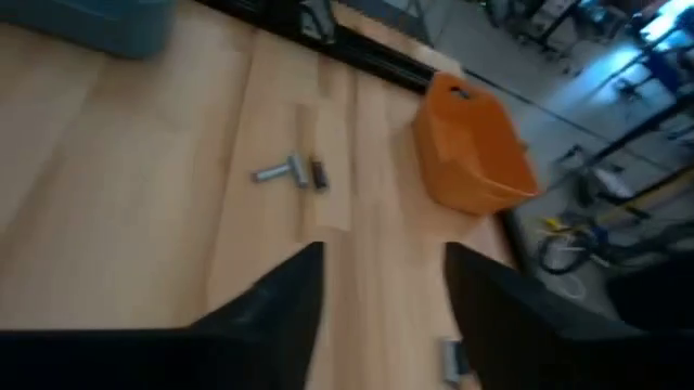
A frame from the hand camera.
Estimate, in the real 3D scene, the distance from the orange tray at 473,148 to pixel 669,50. 443.0 cm
Is the orange tray at 473,148 or is pixel 462,26 the farther one from the camera? Pixel 462,26
What's the range from the camera to pixel 440,180? 44.9 cm
Find which of pixel 479,187 and pixel 217,243 lies farther from the camera. Pixel 479,187
How far is it from pixel 479,187 over to pixel 440,180? 4.8 cm
Compare the depth of pixel 79,146 and pixel 522,49; which is closer to the camera? Pixel 79,146
i need the depth for pixel 669,50 352.0 cm
